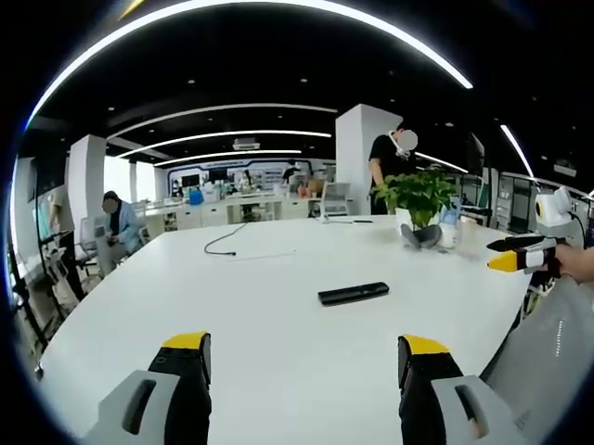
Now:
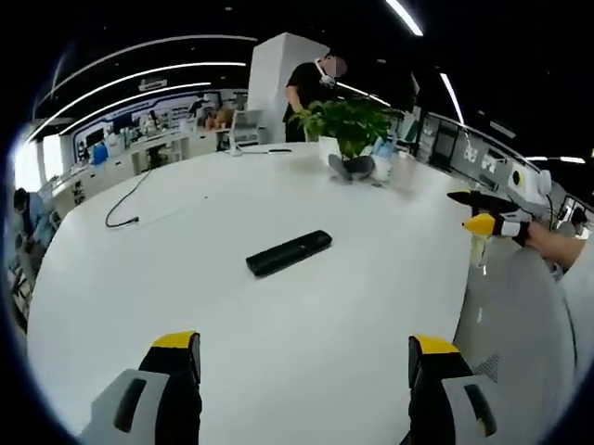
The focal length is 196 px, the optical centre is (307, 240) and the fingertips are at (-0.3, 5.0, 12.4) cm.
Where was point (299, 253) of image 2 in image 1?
[361, 295]
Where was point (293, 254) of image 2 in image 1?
[356, 295]
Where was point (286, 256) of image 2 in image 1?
[350, 296]
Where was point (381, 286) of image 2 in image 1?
[422, 327]
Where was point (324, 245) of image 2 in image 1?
[382, 292]
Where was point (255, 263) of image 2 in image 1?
[325, 297]
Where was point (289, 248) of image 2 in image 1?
[353, 291]
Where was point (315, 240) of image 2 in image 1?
[375, 288]
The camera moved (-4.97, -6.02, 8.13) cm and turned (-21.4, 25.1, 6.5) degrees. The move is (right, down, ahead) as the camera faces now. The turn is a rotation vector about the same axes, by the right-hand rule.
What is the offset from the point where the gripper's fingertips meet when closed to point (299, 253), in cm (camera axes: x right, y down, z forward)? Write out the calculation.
In image 1: (361, 295)
Lens distortion: too large to triangulate
Estimated depth ≈ 31.2 cm
Right of the camera = (x − centre x) × depth / focal length = (299 − 307) × 31.2 / 196 = -1.3 cm
Down from the camera = (y − centre y) × depth / focal length = (253 − 240) × 31.2 / 196 = 2.1 cm
Offset = (right, down, depth) − fingertips = (-1.3, 2.1, 31.2) − (-0.3, 5.0, 12.4) = (-1.0, -2.9, 18.8) cm
Between the fingers? no
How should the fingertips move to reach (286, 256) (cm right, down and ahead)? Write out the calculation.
In image 1: (350, 296)
Lens distortion: too large to triangulate
Estimated depth ≈ 30.2 cm
Right of the camera = (x − centre x) × depth / focal length = (286 − 307) × 30.2 / 196 = -3.2 cm
Down from the camera = (y − centre y) × depth / focal length = (256 − 240) × 30.2 / 196 = 2.5 cm
Offset = (right, down, depth) − fingertips = (-3.2, 2.5, 30.2) − (-0.3, 5.0, 12.4) = (-2.9, -2.5, 17.8) cm
Between the fingers? no
